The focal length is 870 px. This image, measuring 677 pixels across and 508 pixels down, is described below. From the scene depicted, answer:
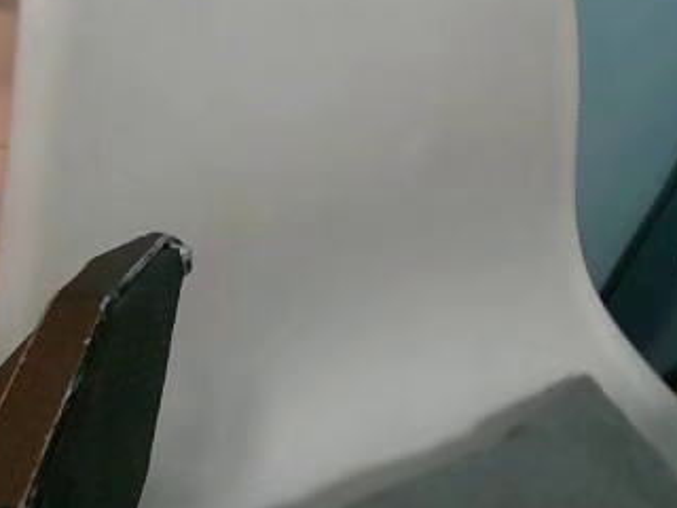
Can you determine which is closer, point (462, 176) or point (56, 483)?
point (56, 483)

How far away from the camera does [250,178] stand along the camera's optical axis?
39.3cm

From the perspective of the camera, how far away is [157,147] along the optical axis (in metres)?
0.360

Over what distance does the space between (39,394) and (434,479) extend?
41.0 cm

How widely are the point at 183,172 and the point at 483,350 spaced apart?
0.233 meters

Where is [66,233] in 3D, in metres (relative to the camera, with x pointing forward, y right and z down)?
(0.345, -0.106, -0.009)

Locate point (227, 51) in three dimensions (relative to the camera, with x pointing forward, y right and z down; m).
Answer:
(0.362, -0.047, -0.086)

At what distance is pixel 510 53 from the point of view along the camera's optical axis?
43.1cm

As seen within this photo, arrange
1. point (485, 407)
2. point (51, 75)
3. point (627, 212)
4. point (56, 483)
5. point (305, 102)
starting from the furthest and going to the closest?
1. point (627, 212)
2. point (485, 407)
3. point (305, 102)
4. point (51, 75)
5. point (56, 483)

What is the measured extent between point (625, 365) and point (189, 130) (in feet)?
1.110

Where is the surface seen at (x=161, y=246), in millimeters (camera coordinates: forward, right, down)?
(109, -22, -1)

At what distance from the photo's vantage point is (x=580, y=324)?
1.810ft

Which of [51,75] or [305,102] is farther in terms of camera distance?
[305,102]

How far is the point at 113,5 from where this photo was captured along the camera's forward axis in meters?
0.327

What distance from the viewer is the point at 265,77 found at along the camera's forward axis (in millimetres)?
376

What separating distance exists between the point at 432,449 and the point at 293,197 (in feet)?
0.557

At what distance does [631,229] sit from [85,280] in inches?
26.77

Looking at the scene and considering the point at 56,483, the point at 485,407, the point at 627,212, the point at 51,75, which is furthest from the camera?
the point at 627,212

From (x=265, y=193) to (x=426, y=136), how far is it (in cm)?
9.2

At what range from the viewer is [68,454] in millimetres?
77

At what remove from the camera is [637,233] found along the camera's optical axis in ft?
2.344

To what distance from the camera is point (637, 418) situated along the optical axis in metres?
0.539

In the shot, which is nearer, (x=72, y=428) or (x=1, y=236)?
(x=72, y=428)
